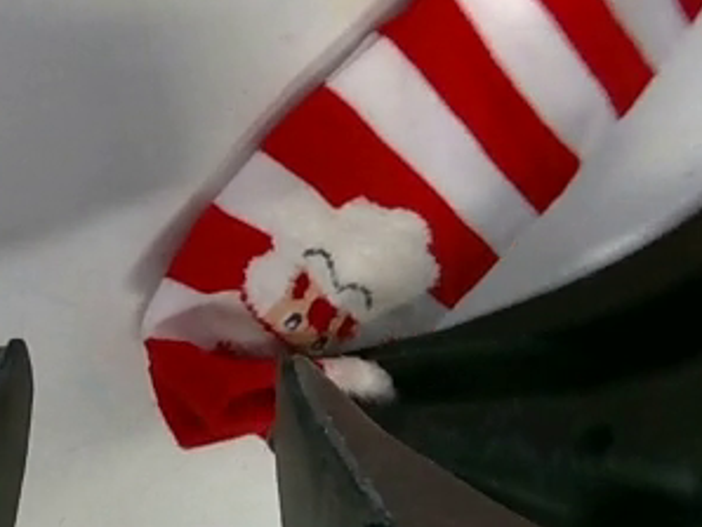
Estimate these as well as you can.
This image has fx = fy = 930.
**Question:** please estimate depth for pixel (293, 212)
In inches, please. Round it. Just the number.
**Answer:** 8

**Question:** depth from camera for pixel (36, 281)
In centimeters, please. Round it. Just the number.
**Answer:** 18

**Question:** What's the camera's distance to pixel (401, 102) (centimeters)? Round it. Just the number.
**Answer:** 21

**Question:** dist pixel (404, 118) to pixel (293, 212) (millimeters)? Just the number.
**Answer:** 33

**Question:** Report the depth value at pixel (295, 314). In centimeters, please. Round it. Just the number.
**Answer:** 22

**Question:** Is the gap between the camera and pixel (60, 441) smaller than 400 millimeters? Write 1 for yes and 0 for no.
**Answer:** 1

